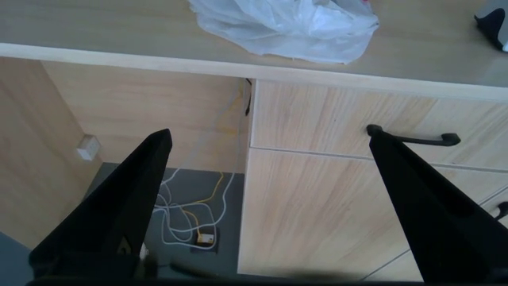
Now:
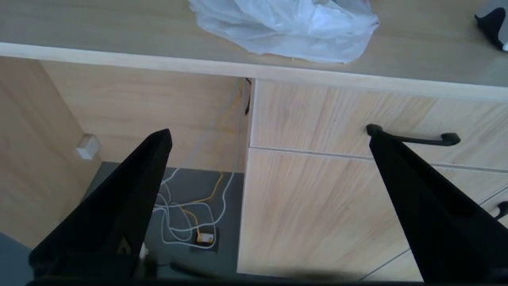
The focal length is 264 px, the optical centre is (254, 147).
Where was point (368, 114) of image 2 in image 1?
[368, 115]
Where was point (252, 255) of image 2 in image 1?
[253, 256]
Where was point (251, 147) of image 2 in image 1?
[251, 147]
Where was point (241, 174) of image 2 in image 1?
[242, 174]
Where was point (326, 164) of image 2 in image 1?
[326, 165]
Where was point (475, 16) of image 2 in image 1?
[475, 17]
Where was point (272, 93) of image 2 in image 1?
[273, 93]
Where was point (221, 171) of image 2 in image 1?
[222, 171]
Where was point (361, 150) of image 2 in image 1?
[361, 150]
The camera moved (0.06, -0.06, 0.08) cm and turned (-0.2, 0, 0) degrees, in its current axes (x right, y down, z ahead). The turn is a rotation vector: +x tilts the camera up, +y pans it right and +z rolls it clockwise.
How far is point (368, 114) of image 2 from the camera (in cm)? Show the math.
Match in image 1: (368, 115)
Lens distortion: small
Corrected for the turn = (368, 115) rotated by (0.2, 0, 0) degrees = (368, 114)
Parallax in x = 368 − 368 = 0 px, too small to triangulate
Depth ≈ 33.0 cm
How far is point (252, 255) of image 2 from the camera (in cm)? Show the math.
Match in image 1: (253, 256)
Lens distortion: small
Corrected for the turn = (253, 256) rotated by (0.2, 0, 0) degrees = (253, 255)
Parallax in x = 253 − 252 = 1 px, too small to triangulate
Depth ≈ 77.6 cm
